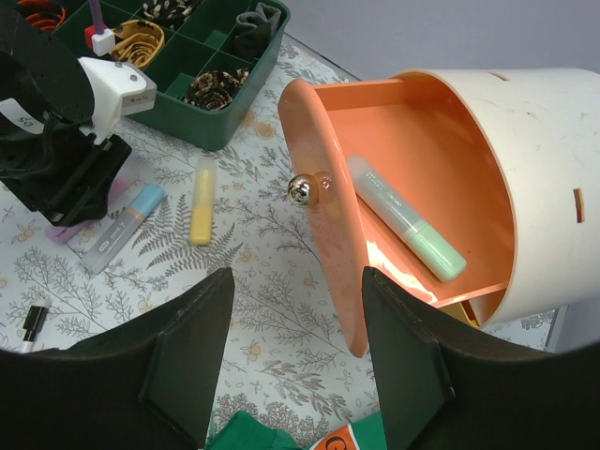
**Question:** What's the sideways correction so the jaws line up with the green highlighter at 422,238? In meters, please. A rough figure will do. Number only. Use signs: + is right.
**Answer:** +0.09

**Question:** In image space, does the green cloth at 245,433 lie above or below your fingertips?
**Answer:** below

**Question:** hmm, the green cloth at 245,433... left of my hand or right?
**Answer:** left

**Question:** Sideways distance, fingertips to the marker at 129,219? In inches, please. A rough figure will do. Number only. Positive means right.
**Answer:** -7

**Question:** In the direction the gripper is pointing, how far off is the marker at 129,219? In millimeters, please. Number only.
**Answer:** 188

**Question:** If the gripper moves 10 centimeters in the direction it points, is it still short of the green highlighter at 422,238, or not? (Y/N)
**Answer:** N

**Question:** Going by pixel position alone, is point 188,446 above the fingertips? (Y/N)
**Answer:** N

